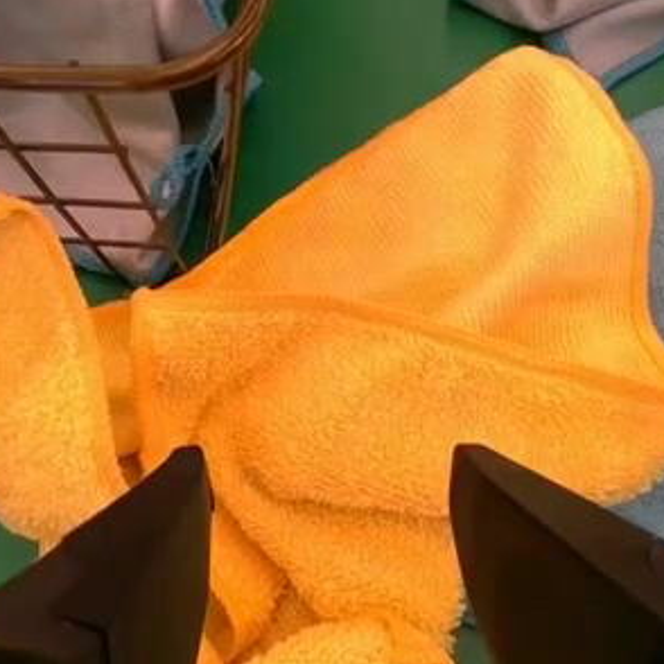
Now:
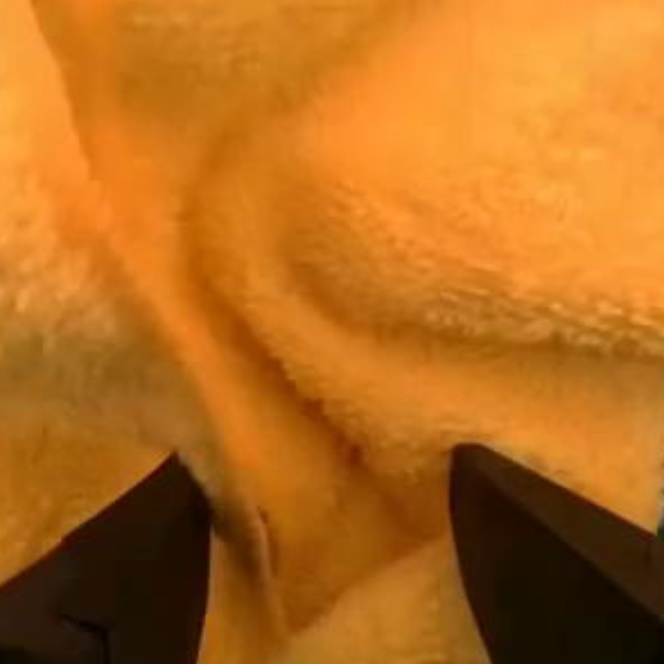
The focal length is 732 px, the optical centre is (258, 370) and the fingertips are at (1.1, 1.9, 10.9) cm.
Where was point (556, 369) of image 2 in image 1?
[384, 524]
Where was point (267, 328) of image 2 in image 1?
[232, 501]
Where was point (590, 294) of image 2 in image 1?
[384, 482]
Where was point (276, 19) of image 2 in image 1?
[224, 357]
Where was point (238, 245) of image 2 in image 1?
[216, 457]
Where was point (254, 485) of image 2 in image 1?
[223, 590]
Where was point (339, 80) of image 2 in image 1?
[263, 377]
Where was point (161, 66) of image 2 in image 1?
[174, 378]
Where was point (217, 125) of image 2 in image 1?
[204, 398]
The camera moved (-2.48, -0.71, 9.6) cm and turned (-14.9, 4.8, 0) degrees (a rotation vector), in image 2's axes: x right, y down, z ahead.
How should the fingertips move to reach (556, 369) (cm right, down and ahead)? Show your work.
Same point in image 1: (384, 524)
Lens distortion: small
Without the rotation = (384, 524) rotated by (14.9, -4.8, 0) degrees = (319, 331)
Parallax in x = 319 - 556 = -237 px
Pixels from centre = 319 - 258 = 61 px
Depth = (focal length * move right - pixels from centre * move ahead) / parallax = (732 * (-2.48) - 61 * 9.6) / (-237) = (-1815.36 - 585.6) / (-237) = -2400.96 / (-237) = 10.1 cm
Right of the camera = (x - centre x) * depth / focal length = (556 - 258) * 10.1 / 732 = 4.1 cm
Down from the camera = (y - centre y) * depth / focal length = (369 - 370) * 10.1 / 732 = 0.0 cm
Offset = (right, down, depth) - fingertips = (4.1, 0.0, 10.1) - (1.1, 1.9, 10.9) = (3.0, -1.9, -0.8) cm
Between the fingers? no
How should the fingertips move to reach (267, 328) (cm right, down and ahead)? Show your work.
Same point in image 1: (232, 501)
Lens distortion: small
Without the rotation = (232, 501) rotated by (14.9, -4.8, 0) degrees = (171, 309)
Parallax in x = 171 - 267 = -96 px
Pixels from centre = 171 - 258 = -87 px
Depth = (focal length * move right - pixels from centre * move ahead) / parallax = (732 * (-2.48) - (-87) * 9.6) / (-96) = (-1815.36 - (-835.2)) / (-96) = -980.16 / (-96) = 10.2 cm
Right of the camera = (x - centre x) * depth / focal length = (267 - 258) * 10.2 / 732 = 0.1 cm
Down from the camera = (y - centre y) * depth / focal length = (328 - 370) * 10.2 / 732 = -0.6 cm
Offset = (right, down, depth) - fingertips = (0.1, -0.6, 10.2) - (1.1, 1.9, 10.9) = (-1.0, -2.5, -0.7) cm
Between the fingers? no
